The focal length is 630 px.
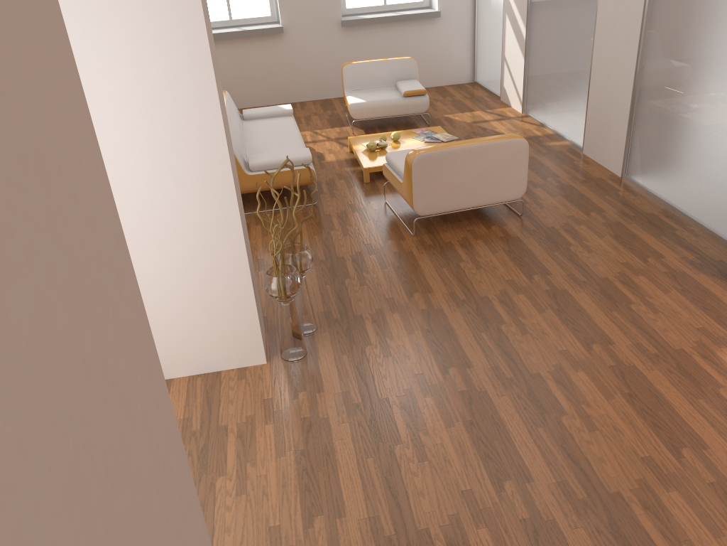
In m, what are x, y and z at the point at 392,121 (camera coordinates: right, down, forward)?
(0.35, -1.82, 7.55)

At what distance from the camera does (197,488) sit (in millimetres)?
2739

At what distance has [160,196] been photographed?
295 centimetres

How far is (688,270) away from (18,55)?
4237 mm

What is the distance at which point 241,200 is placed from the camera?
3296mm

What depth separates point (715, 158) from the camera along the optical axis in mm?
4307

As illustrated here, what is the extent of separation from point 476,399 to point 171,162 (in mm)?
1844

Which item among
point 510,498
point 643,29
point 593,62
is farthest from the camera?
point 593,62

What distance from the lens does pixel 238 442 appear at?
2.97 metres

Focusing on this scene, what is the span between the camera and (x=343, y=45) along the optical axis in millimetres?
8475

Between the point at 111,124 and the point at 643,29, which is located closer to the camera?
the point at 111,124

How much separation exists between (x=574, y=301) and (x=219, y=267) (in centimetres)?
212

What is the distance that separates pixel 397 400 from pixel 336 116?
5.48 m

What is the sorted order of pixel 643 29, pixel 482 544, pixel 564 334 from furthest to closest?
pixel 643 29 → pixel 564 334 → pixel 482 544

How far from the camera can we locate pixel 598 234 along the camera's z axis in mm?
4568

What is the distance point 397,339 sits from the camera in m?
3.61

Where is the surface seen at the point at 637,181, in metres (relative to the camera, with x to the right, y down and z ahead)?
(2.30, -0.77, 5.29)

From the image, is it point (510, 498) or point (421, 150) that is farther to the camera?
point (421, 150)

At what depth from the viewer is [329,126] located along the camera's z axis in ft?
24.8

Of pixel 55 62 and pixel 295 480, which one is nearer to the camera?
pixel 55 62

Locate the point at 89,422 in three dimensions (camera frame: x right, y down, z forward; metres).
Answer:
(-0.26, 0.14, 0.59)

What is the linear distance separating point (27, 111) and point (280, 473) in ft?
8.04

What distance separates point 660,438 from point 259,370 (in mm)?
2005
